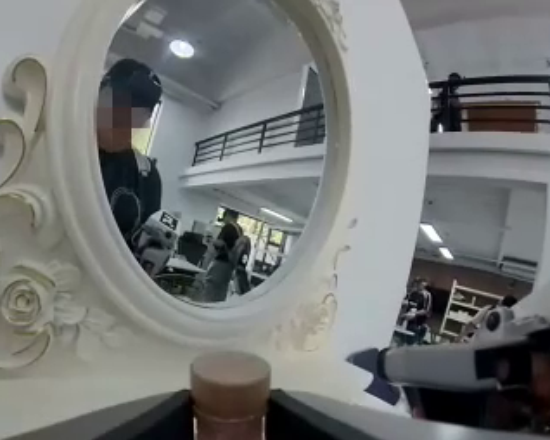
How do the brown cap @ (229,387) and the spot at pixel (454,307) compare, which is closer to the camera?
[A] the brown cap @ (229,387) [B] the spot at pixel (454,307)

[A] the brown cap @ (229,387)

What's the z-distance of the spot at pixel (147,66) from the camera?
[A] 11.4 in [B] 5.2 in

[A] 11.4 in

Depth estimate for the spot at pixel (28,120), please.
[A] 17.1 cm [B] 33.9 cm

[A] 17.1 cm

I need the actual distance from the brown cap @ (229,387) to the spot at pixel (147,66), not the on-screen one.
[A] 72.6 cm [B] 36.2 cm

[B] 36.2 cm

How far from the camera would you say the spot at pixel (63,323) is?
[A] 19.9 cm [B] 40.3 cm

[A] 19.9 cm

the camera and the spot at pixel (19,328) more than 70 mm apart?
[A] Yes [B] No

[A] Yes

